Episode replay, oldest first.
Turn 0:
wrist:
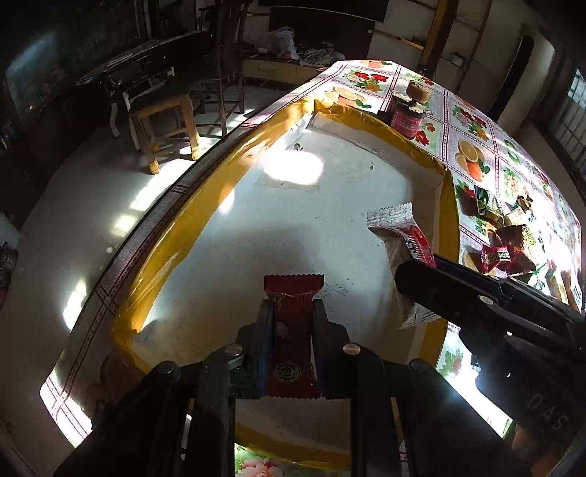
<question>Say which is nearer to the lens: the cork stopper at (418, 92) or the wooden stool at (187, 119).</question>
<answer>cork stopper</answer>
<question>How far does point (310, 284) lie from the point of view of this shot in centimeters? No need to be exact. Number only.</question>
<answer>12</answer>
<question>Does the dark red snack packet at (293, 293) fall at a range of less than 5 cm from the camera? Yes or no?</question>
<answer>No.</answer>
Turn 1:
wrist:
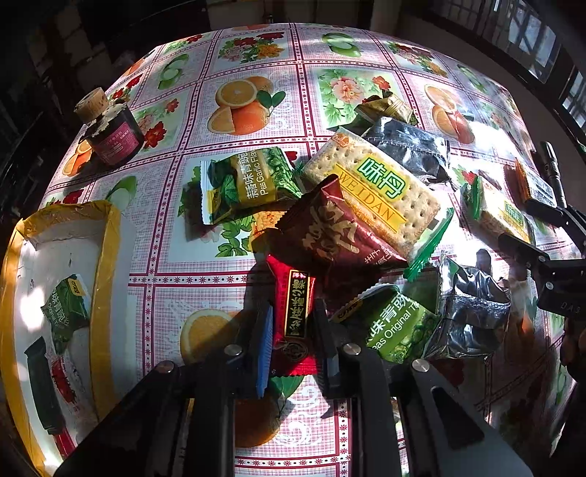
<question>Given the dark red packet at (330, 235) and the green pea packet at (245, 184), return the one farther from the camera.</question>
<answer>green pea packet</answer>
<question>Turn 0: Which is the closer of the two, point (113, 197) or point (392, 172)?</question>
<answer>point (392, 172)</answer>
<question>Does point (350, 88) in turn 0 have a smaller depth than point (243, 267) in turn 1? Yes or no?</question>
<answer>No.</answer>
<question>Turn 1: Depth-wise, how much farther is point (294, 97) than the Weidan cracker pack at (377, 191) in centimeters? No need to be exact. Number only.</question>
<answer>7</answer>
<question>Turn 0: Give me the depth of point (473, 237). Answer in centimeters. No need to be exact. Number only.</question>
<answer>21</answer>
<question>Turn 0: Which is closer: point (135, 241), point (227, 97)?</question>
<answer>point (135, 241)</answer>
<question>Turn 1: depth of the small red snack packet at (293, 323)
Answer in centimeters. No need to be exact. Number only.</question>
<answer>11</answer>
